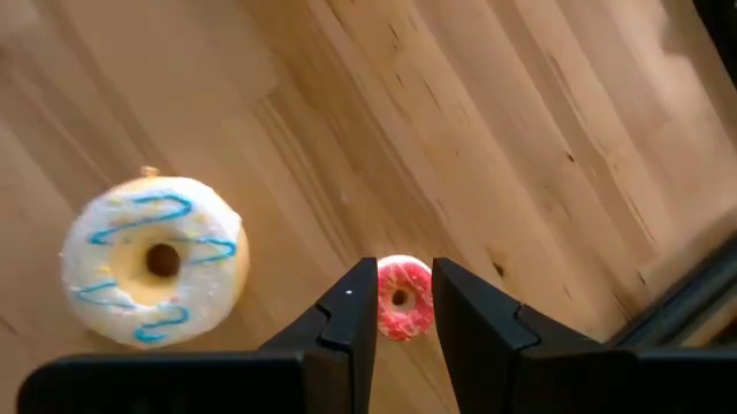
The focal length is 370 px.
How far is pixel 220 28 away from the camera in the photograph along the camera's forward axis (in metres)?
0.205

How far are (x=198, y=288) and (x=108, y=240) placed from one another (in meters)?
0.045

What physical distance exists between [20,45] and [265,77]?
0.120m

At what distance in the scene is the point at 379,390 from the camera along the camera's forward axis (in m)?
0.226

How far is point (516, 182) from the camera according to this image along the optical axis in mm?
241

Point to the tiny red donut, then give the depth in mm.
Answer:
(401, 299), 213 mm

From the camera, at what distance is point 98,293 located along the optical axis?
0.554ft

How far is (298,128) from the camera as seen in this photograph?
0.214m

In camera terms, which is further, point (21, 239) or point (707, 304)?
point (707, 304)

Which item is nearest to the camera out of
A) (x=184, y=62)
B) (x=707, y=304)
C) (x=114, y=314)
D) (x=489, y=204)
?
(x=114, y=314)

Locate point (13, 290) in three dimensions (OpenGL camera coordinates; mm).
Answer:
(-184, -42, -188)

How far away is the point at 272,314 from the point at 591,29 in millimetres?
276

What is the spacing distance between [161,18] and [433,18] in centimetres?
15.4

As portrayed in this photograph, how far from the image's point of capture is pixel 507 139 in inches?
9.43

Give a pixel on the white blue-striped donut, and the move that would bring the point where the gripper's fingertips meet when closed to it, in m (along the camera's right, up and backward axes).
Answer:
(156, 259), offset (-0.119, -0.007, -0.073)

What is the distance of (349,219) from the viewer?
0.724 ft

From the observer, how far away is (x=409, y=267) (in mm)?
209

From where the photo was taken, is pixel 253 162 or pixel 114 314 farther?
pixel 253 162

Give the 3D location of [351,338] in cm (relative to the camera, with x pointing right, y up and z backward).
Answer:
(-0.4, -2.1, -6.1)
